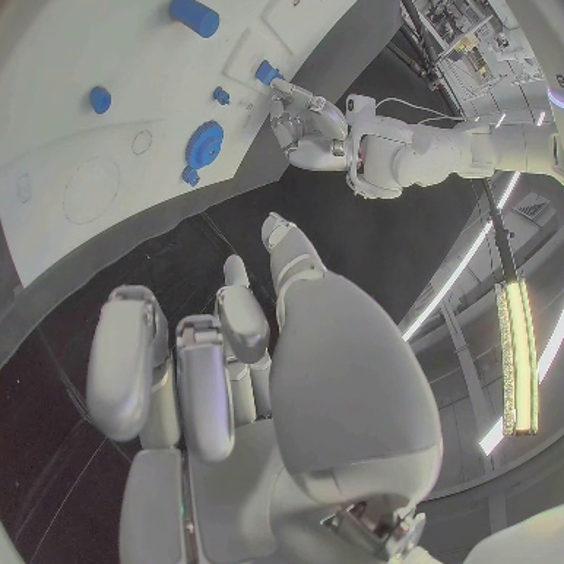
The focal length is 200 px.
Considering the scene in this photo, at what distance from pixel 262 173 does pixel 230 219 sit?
1.580 ft

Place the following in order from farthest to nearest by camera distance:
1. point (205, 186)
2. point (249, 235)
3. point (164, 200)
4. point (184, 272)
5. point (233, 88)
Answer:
1. point (249, 235)
2. point (184, 272)
3. point (205, 186)
4. point (164, 200)
5. point (233, 88)

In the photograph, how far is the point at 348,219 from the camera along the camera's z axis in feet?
3.15

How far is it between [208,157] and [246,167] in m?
0.23

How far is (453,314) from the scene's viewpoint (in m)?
1.91

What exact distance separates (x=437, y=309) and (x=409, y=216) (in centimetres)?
208.6

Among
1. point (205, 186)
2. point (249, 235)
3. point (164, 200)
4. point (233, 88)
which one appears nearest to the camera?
point (233, 88)

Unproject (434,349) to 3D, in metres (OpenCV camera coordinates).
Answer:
(2.035, 0.695, 2.076)

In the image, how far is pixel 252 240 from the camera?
3.481 ft

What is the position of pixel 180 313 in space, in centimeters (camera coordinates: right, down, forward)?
(-42.0, 9.8, 74.9)

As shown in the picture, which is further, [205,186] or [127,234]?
[205,186]

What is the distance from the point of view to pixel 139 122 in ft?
0.45

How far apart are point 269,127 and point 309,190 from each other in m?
0.57

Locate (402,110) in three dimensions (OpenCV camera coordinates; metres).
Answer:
(0.454, -0.542, 0.571)

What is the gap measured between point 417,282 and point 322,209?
2.246 ft

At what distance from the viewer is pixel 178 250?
84.0 cm

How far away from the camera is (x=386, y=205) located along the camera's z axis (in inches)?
36.08

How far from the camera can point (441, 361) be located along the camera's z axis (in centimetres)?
191.3

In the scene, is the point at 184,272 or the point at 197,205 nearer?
the point at 197,205

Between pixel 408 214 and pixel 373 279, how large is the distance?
359mm

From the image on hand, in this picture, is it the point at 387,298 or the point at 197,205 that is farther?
the point at 387,298

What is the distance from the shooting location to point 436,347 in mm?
2073

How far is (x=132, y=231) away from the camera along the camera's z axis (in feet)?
0.78
